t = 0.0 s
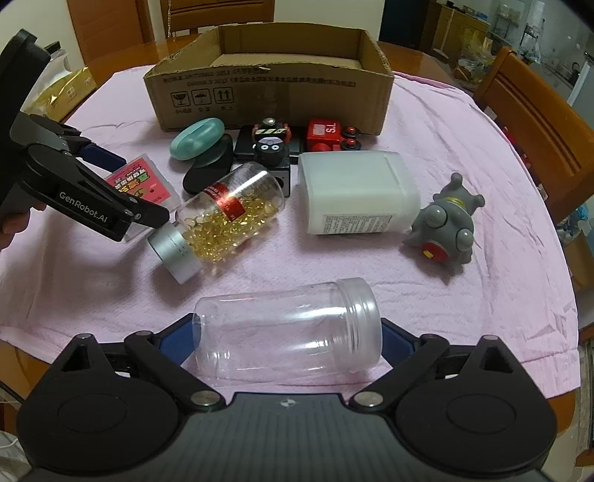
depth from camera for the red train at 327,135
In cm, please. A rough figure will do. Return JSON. {"value_cm": 23}
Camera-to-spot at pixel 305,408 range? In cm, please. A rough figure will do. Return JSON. {"value_cm": 5}
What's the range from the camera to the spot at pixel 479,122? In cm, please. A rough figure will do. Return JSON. {"value_cm": 32}
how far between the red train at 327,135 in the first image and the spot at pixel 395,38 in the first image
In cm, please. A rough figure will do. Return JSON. {"value_cm": 386}
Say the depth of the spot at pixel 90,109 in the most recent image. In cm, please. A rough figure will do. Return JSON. {"value_cm": 33}
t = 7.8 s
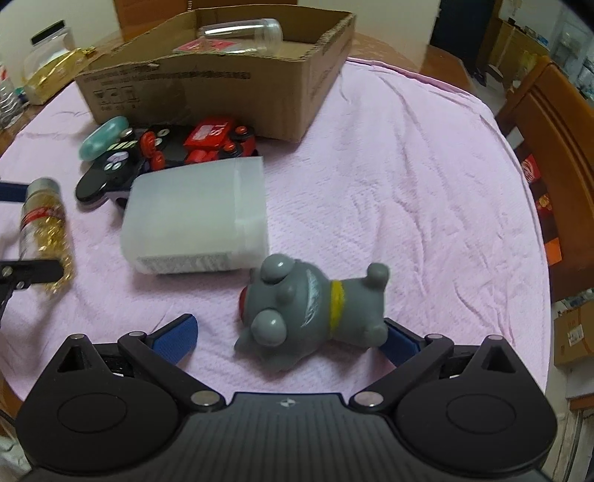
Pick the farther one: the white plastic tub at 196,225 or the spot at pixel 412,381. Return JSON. {"value": "white plastic tub at 196,225"}
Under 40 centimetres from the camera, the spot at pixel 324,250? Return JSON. {"value": true}
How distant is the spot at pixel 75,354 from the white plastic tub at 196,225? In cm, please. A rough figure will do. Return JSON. {"value_cm": 8}
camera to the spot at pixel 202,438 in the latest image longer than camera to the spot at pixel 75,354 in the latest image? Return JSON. {"value": false}
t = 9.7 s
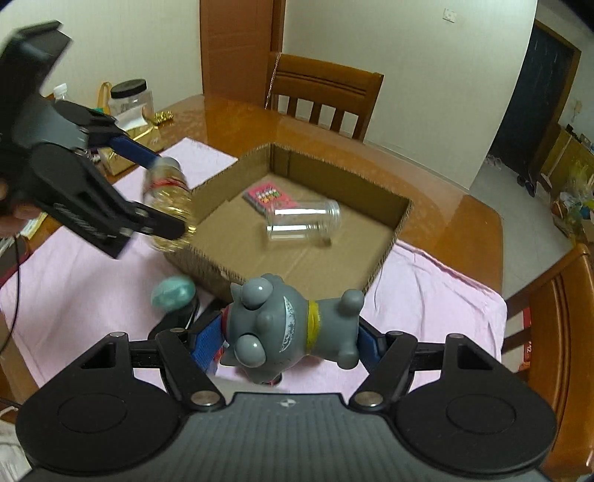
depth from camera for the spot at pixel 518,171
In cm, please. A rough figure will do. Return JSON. {"value_cm": 241}
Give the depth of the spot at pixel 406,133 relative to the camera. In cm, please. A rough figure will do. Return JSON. {"value_cm": 182}
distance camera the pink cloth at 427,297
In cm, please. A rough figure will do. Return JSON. {"value_cm": 34}
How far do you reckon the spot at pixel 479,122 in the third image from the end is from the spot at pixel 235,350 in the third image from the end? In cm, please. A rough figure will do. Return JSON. {"value_cm": 45}
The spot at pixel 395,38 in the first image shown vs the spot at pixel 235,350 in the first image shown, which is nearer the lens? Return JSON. {"value": "spot at pixel 235,350 in the first image shown"}
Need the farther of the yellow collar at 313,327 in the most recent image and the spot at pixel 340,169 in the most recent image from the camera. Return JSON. {"value": "spot at pixel 340,169 in the most recent image"}
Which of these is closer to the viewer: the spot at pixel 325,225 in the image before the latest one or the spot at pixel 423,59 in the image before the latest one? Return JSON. {"value": "spot at pixel 325,225 in the image before the latest one"}
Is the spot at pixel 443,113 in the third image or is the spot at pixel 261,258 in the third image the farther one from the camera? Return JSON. {"value": "spot at pixel 443,113 in the third image"}
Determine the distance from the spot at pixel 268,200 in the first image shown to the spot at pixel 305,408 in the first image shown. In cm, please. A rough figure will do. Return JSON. {"value_cm": 15}
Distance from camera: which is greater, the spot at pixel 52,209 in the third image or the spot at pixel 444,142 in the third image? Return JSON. {"value": "spot at pixel 444,142 in the third image"}
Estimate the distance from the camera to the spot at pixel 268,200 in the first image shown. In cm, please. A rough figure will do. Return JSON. {"value_cm": 19}
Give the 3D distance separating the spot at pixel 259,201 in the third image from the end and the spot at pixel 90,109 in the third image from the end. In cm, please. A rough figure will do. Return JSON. {"value_cm": 41}
